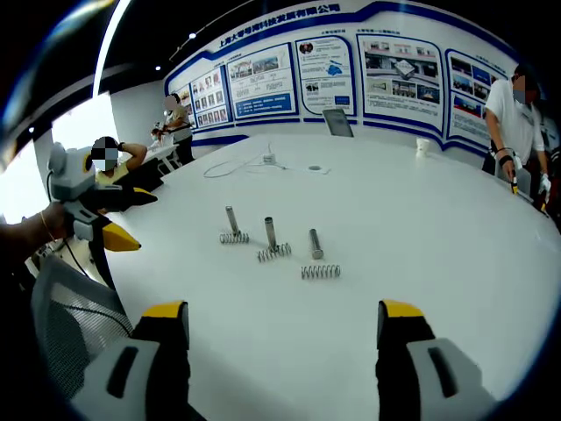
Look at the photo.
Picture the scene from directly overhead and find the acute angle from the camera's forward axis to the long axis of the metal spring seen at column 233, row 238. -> about 84°
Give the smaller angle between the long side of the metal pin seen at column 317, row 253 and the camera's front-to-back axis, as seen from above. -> about 2°
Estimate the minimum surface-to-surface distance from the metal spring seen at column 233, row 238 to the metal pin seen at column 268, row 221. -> about 2 inches
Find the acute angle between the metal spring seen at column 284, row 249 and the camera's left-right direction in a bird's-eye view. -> about 15°
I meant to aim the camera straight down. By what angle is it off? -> about 57°
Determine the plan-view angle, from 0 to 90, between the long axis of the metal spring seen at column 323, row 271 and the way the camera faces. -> about 83°
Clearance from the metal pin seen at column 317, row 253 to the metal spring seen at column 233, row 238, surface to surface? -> about 4 inches
